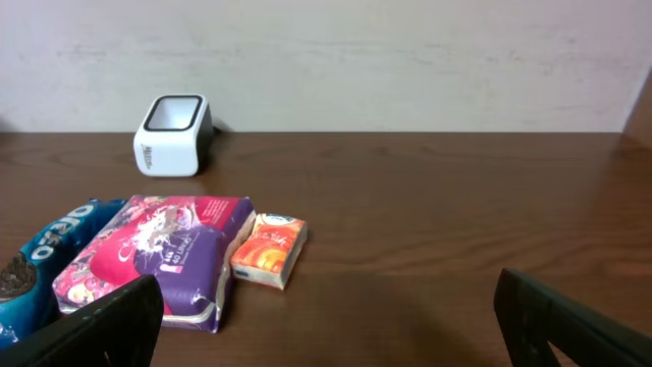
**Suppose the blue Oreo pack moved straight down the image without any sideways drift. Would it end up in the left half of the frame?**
yes

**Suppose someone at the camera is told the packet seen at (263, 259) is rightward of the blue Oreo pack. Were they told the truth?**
yes

